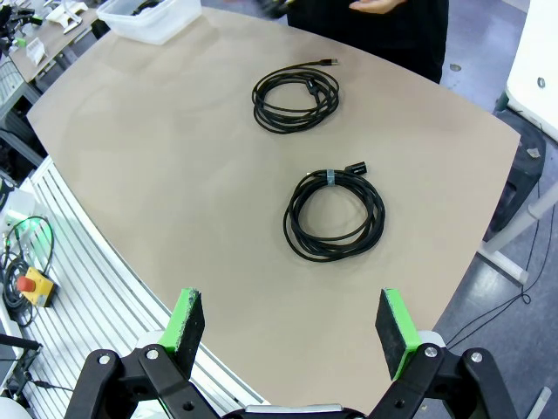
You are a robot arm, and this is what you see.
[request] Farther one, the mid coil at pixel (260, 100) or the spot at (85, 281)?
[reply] The spot at (85, 281)
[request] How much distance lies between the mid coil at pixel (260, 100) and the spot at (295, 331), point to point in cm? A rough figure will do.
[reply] 39 centimeters
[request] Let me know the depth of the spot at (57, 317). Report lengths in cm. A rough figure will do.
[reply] 62 centimeters
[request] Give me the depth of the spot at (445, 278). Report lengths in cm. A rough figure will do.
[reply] 38 centimeters
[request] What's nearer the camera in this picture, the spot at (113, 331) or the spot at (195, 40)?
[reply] The spot at (113, 331)
